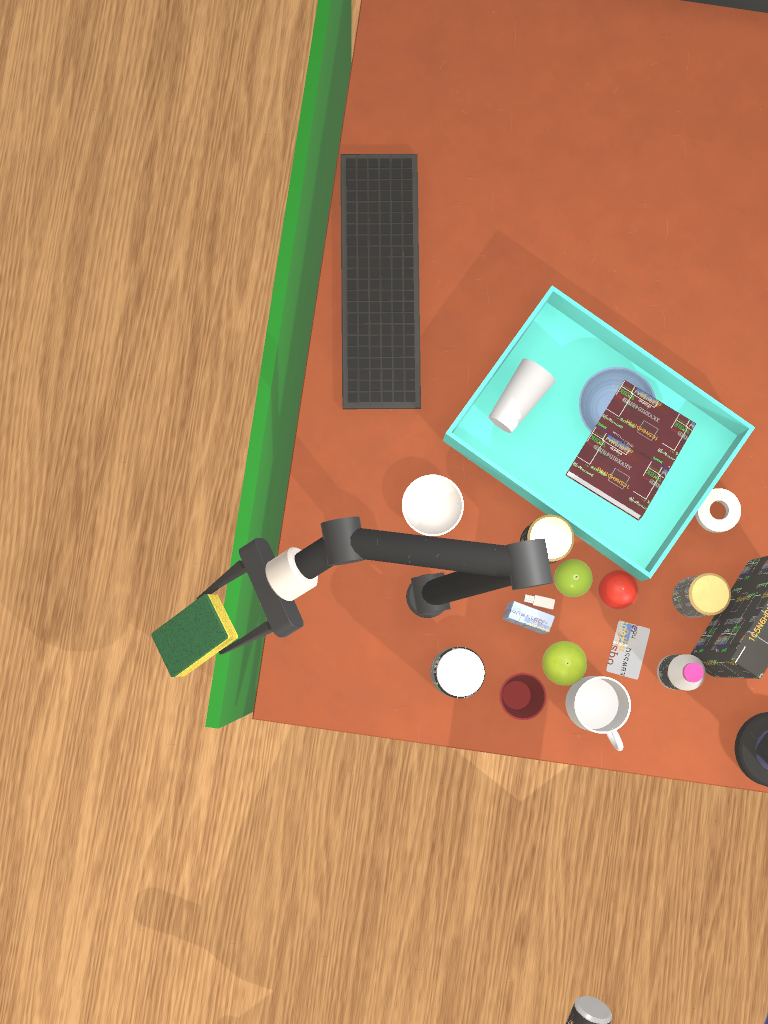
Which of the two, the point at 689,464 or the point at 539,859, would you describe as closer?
the point at 689,464

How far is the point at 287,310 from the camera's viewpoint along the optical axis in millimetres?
2184

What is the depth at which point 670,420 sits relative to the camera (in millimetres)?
2246

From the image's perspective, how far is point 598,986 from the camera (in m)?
3.002

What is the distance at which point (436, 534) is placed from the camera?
2.260 m

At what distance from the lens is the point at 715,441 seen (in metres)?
2.310

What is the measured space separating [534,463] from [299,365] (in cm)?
56.2

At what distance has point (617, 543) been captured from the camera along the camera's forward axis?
2288 mm

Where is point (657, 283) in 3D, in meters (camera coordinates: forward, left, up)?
(2.341, -0.461, 0.385)

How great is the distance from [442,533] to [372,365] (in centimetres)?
30.2

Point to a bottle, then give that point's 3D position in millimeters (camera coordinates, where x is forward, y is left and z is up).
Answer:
[681, 672], at (2155, -461, -249)

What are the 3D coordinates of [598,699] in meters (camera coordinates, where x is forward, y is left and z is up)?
(2.259, -0.349, -0.305)

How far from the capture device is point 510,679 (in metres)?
2.198

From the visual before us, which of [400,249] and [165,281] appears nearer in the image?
[400,249]

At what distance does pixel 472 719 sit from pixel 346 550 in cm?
53.5

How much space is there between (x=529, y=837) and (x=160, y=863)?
2.636ft

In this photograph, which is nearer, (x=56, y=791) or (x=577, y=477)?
(x=577, y=477)

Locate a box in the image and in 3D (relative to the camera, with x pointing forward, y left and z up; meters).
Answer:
(528, 617), at (2.189, -0.228, -0.166)

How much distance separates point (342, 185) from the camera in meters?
2.333
